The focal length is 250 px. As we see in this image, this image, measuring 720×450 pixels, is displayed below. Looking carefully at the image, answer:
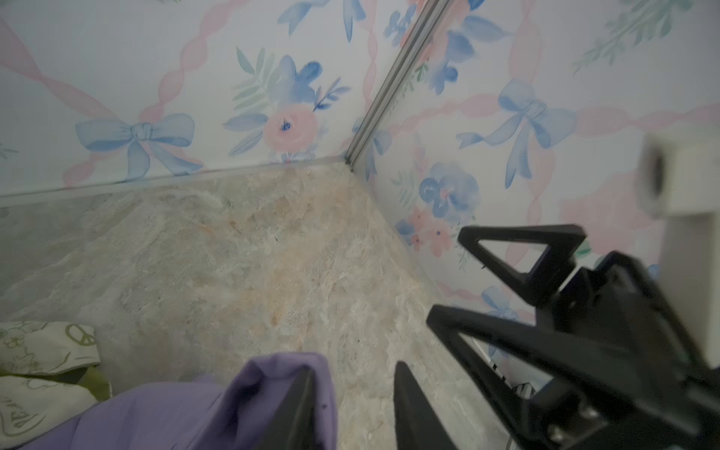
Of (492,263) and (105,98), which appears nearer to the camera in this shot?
(492,263)

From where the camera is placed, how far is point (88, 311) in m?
0.304

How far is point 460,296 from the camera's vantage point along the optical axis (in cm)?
67.1

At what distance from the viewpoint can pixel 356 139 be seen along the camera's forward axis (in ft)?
2.421

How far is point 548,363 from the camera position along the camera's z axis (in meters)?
0.103

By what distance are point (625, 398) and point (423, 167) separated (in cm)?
60.6

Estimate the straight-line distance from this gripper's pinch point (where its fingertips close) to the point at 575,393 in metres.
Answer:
0.089

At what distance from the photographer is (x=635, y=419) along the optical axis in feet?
0.285

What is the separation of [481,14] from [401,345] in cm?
62.1

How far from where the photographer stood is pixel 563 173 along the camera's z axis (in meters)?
0.462

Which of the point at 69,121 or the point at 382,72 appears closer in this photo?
the point at 69,121

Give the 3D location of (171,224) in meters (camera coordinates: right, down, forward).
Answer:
(-0.294, -0.010, 0.405)

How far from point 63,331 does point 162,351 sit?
94mm

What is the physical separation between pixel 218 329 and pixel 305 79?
0.440m

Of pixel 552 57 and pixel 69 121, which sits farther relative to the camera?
pixel 552 57

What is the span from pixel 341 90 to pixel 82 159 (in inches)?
18.21

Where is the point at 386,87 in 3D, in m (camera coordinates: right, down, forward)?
(0.081, -0.338, 0.633)

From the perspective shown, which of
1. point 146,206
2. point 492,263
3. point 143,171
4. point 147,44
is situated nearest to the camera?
point 492,263

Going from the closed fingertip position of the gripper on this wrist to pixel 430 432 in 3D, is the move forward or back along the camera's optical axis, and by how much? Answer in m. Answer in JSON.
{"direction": "back", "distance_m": 0.033}

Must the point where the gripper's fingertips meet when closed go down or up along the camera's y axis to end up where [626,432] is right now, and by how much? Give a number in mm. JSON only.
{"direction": "down", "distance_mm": 17}

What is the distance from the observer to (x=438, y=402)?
46.3 centimetres

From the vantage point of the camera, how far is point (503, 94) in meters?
0.496

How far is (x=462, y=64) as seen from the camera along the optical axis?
531mm

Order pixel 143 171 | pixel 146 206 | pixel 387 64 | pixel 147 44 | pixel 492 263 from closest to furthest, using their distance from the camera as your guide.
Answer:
pixel 492 263
pixel 147 44
pixel 146 206
pixel 143 171
pixel 387 64

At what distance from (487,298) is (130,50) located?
30.29 inches

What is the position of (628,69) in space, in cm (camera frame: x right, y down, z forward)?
(41.3, -22.7, 37.9)

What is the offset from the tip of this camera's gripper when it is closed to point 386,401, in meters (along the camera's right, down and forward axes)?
(0.055, 0.215, 0.324)
